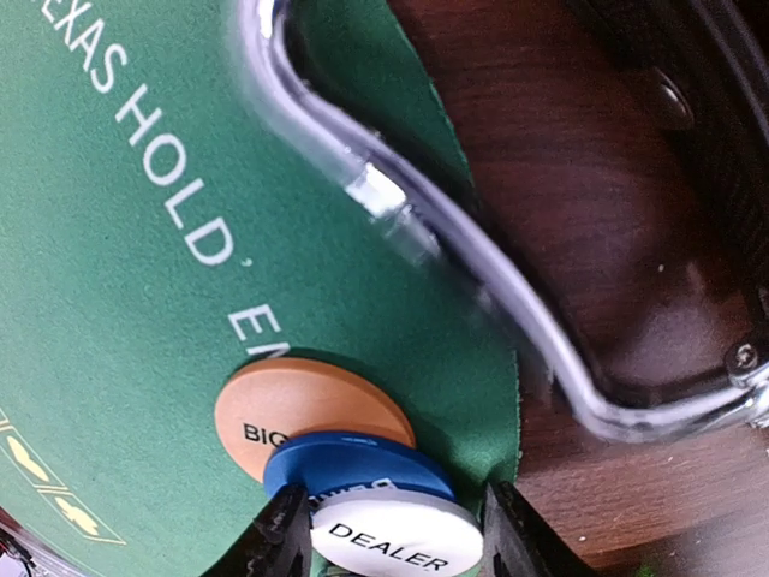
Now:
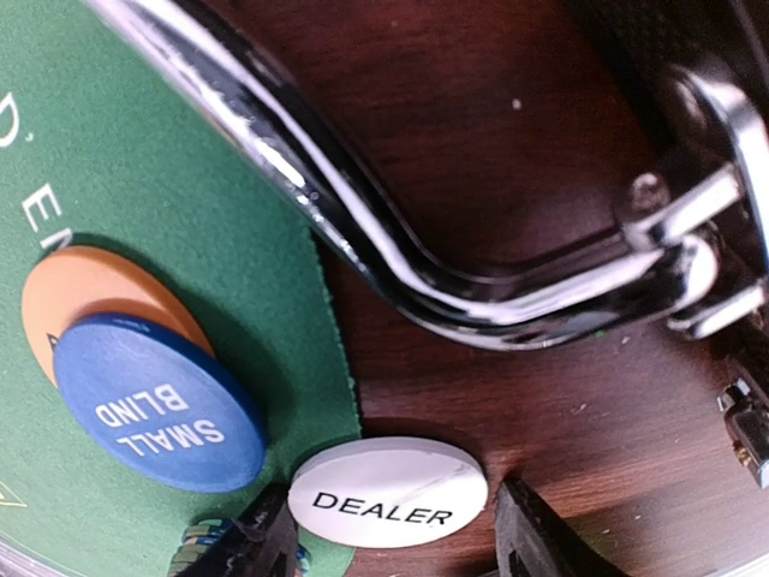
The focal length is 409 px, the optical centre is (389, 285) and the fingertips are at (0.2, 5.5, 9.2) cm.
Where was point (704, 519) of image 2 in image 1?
[753, 543]
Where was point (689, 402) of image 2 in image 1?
[744, 452]
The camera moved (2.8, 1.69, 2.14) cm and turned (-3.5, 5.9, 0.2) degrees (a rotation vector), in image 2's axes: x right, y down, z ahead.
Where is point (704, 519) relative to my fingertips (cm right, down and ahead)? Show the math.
Match in image 1: (753, 543)
Lens distortion: too large to triangulate
Depth: about 11.2 cm
Right of the camera: about 12.8 cm
Down from the camera: about 9.5 cm
From the fingertips = (right, down, depth) - fingertips = (12.8, 9.5, 11.2) - (0.2, 5.5, 9.2) = (12.6, 4.0, 2.0) cm
Between the fingers? no
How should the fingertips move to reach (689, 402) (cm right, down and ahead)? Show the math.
Match in image 1: (744, 452)
Lens distortion: too large to triangulate
Depth: about 7.6 cm
Right of the camera: about 7.1 cm
Down from the camera: about 2.8 cm
From the fingertips = (right, down, depth) - fingertips = (7.1, 2.8, 7.6) - (0.2, 5.5, 9.2) = (6.9, -2.7, -1.6) cm
Between the fingers? no
